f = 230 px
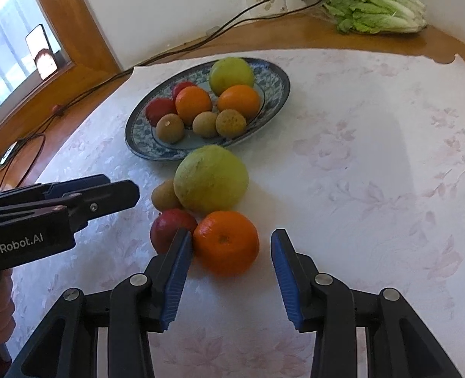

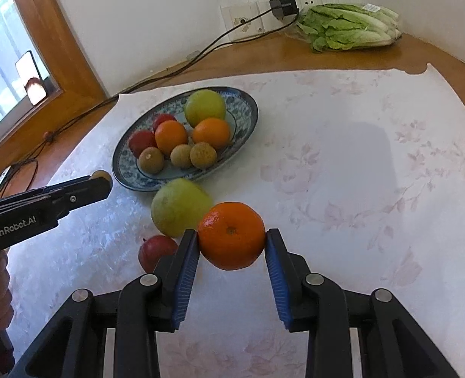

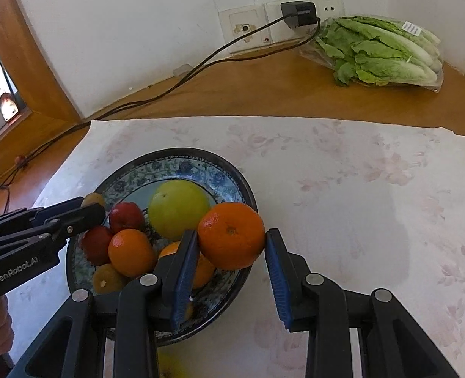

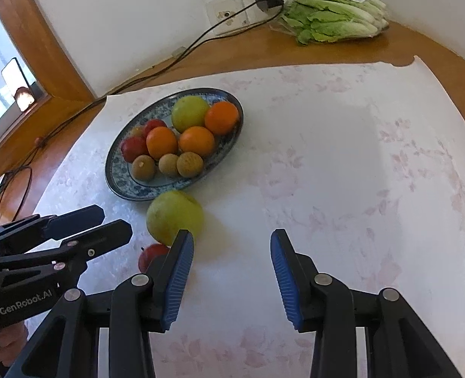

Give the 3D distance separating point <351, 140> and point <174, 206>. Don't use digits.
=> seventeen centimetres
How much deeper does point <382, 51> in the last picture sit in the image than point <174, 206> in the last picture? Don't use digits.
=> twelve centimetres
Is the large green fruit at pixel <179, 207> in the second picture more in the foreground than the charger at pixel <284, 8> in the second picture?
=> yes
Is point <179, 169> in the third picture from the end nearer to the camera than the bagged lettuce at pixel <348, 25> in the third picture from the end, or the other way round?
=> point <179, 169> in the third picture from the end
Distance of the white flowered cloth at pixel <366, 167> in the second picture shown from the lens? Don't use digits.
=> seventeen centimetres
